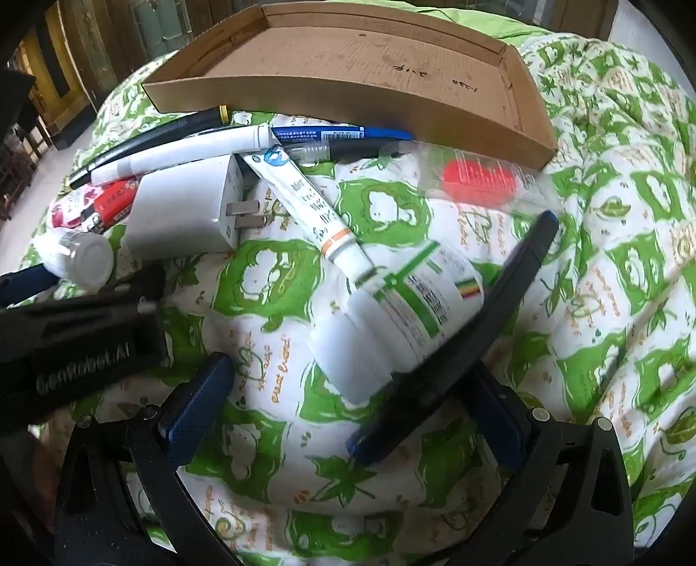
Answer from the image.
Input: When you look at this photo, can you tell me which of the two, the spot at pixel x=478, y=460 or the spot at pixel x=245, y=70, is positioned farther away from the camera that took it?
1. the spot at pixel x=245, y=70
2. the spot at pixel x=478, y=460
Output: 1
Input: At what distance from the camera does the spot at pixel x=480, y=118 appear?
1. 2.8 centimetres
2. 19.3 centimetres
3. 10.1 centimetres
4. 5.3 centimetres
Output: 4
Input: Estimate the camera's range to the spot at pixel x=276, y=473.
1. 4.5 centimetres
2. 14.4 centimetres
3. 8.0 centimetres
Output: 1
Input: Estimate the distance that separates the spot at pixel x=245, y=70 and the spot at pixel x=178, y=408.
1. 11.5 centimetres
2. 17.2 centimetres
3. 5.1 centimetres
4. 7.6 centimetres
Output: 1
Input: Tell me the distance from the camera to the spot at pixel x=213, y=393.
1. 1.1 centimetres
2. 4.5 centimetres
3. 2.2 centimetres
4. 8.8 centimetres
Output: 2
